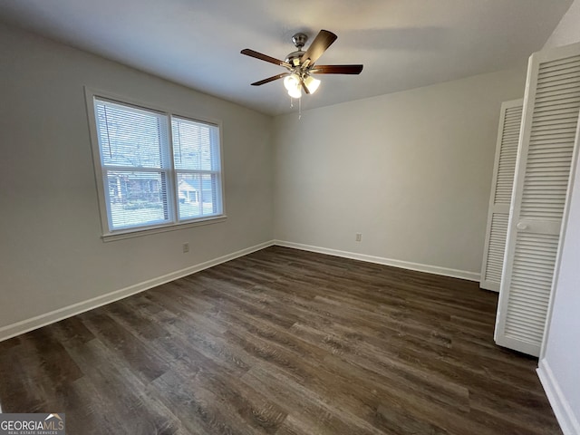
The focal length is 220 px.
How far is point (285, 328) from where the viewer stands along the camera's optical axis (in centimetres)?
201

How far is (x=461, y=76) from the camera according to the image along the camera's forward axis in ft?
8.88

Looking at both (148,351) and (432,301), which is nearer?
(148,351)

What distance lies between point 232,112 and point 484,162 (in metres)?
3.59

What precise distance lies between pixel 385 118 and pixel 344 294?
2.55m

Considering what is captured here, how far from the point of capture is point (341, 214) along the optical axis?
12.7 feet

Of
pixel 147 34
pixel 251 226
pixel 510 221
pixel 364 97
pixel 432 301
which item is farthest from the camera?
pixel 251 226

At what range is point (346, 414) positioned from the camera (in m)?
1.25

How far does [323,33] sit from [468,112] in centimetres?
237

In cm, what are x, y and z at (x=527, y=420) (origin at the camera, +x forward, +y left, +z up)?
(121, -128, -109)

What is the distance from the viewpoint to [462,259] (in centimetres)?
299

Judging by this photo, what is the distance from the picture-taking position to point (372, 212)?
11.7 feet

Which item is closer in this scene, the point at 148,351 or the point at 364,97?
the point at 148,351

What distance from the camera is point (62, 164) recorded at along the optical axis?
6.89 ft

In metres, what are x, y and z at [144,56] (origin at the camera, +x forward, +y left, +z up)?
(2.27, 1.47, 1.62)

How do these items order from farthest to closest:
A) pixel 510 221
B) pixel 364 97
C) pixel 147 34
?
pixel 364 97, pixel 147 34, pixel 510 221

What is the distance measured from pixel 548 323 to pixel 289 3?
278cm

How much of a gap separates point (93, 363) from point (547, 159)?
134 inches

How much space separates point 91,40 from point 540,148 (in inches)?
143

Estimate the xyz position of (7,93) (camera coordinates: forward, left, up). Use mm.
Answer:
(1811, 2273, 996)

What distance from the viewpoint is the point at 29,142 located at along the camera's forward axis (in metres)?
1.92

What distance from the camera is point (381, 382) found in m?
1.45

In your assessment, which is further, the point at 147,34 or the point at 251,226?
the point at 251,226
